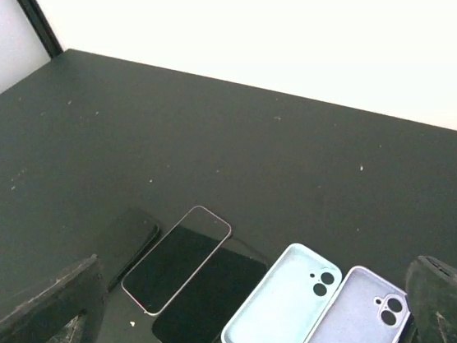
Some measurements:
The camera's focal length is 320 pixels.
Question: how do i move the hand so it points straight at the phone case near 269,328, left/right and up/down
[mm] Answer in a sentence.
Answer: The alignment correction needed for the phone case near 269,328 in the end effector's frame is 19 millimetres right and 249 millimetres down.

Question: What's the approach distance from the fingertips to the phone case near 269,328 (mm)? Answer in a sentence.
Answer: To be level with the phone case near 269,328, the gripper must still advance 169 millimetres.

